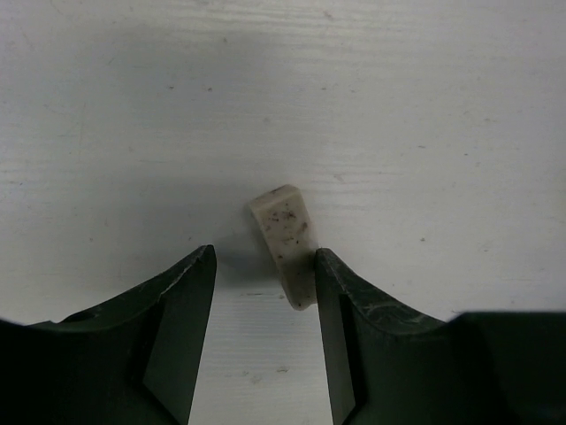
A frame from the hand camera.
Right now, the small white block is 1.8cm from the gripper tips.
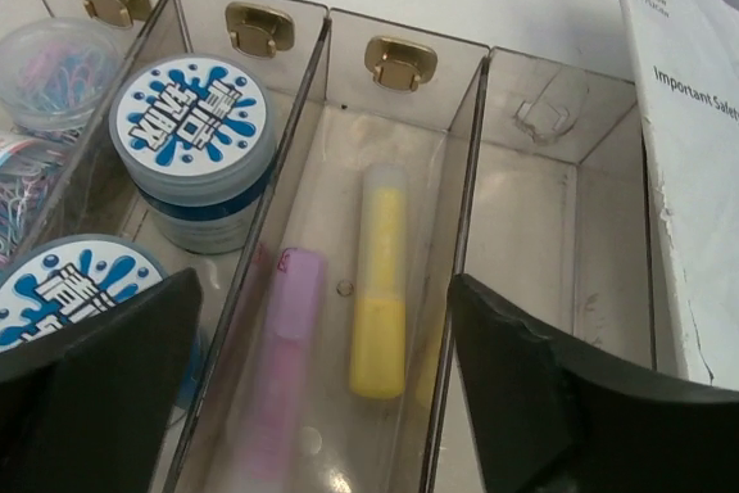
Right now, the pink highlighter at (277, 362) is 9.3cm from the gripper tips.
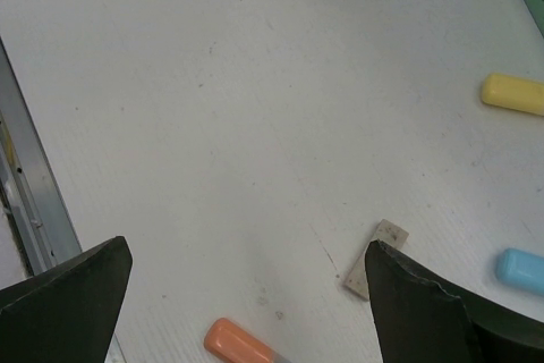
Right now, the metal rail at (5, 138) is 30.4cm from the gripper tips.
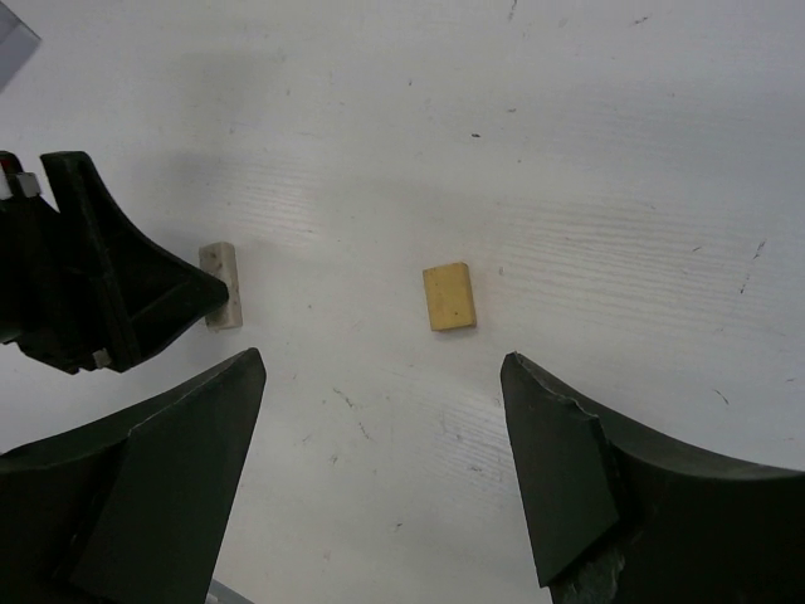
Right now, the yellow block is 10.8cm from the gripper tips.
